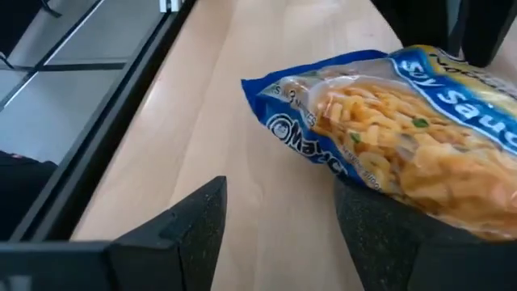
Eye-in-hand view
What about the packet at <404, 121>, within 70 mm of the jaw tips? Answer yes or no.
yes
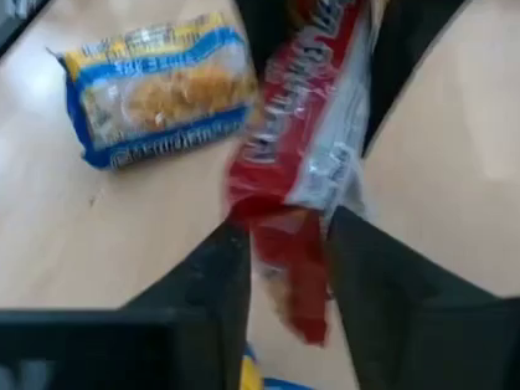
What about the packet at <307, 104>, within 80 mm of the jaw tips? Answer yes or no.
yes
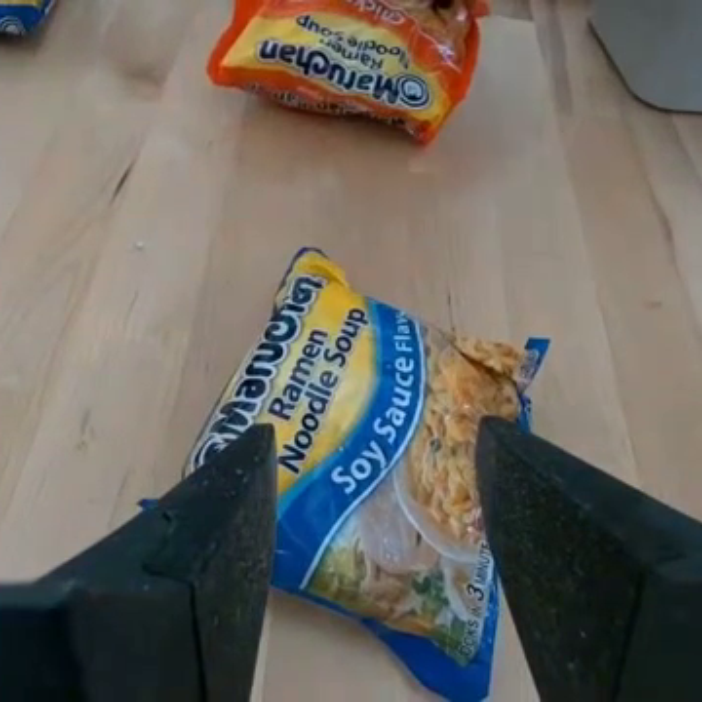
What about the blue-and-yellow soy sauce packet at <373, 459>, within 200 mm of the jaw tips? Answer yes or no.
yes
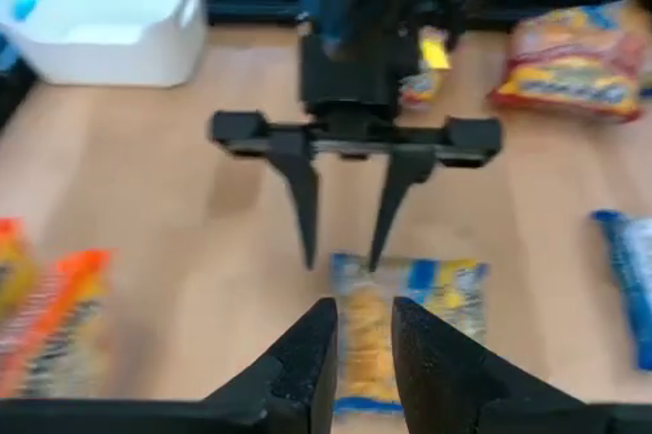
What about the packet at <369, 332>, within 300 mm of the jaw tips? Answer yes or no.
yes
